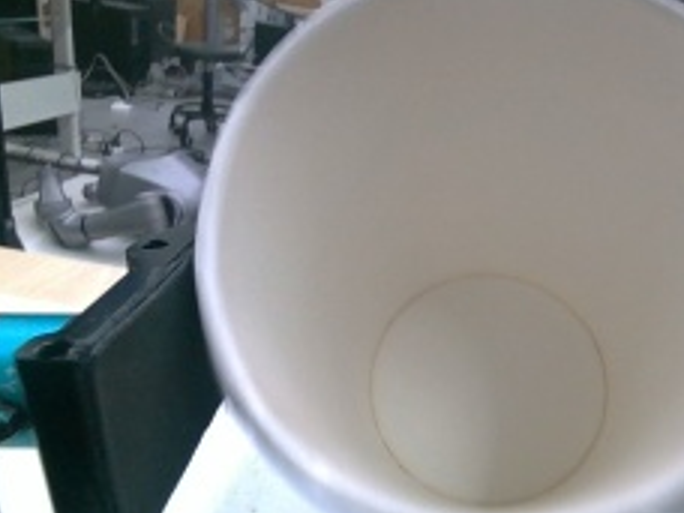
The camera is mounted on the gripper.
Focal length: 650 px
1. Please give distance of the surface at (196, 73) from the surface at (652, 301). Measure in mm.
3930
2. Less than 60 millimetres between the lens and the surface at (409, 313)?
no
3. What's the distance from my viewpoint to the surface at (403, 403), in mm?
118
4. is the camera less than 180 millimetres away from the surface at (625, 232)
yes
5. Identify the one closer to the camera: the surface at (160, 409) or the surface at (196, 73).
surface at (160, 409)
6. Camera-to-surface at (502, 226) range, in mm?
116
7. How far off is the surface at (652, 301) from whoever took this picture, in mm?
95
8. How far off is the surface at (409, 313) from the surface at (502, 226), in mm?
25
